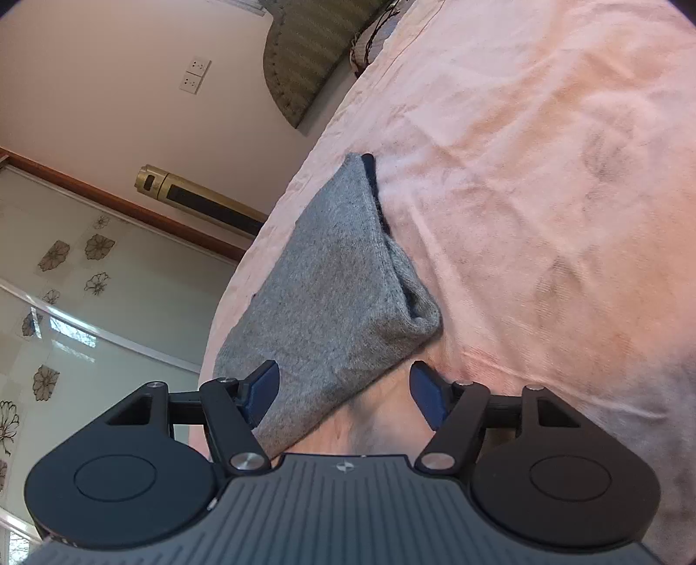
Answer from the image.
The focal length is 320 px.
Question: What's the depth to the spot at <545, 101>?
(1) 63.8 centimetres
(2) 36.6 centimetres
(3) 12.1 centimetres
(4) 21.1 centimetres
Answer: 3

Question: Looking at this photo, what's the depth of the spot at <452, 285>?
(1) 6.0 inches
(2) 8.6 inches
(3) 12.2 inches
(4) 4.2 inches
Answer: 1

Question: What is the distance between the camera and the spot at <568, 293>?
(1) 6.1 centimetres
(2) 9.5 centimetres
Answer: 2

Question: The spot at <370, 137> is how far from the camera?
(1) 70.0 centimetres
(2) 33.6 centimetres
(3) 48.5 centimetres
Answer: 2

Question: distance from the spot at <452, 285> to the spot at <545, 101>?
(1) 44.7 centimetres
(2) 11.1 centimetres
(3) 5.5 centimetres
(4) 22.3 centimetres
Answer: 2

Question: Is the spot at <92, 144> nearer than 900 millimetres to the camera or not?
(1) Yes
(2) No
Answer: 2

